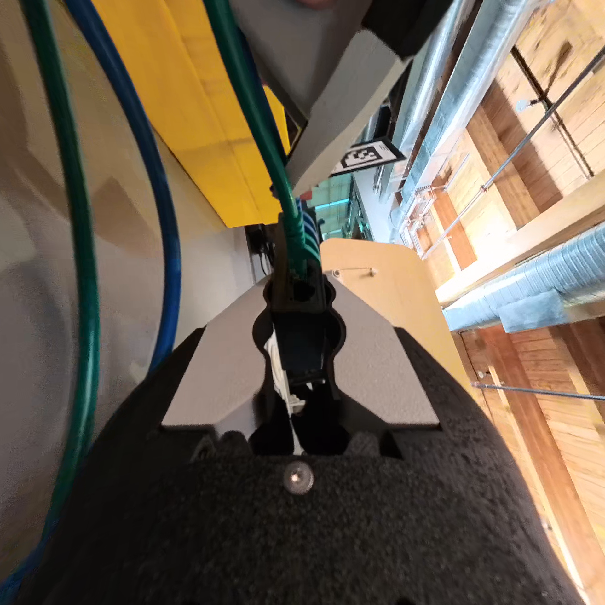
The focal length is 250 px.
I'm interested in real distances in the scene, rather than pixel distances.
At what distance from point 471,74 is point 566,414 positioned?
3993 millimetres

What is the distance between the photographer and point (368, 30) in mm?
63

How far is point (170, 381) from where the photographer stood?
0.074 metres

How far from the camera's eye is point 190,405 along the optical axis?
0.067 m

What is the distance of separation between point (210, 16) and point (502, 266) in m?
3.600

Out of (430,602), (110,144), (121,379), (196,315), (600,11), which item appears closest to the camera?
(430,602)

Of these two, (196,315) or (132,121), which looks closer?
(132,121)

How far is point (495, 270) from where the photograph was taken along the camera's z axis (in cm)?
296.7

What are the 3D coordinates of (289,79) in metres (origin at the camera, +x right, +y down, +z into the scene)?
(-0.004, -0.066, 0.075)

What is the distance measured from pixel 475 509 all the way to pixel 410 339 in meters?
0.050

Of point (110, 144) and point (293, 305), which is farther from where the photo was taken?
point (110, 144)

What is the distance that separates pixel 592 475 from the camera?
2.925 metres

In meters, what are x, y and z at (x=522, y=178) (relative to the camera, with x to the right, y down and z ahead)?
(2.564, -1.444, 2.957)

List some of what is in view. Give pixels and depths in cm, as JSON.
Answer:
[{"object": "green plug", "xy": [298, 242], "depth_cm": 10.9}, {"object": "switch", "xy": [299, 298], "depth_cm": 11.4}]

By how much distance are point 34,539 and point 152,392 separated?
5.4 cm

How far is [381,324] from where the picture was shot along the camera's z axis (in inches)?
3.77

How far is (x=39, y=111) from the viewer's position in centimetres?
10.4

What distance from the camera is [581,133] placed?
2280 mm
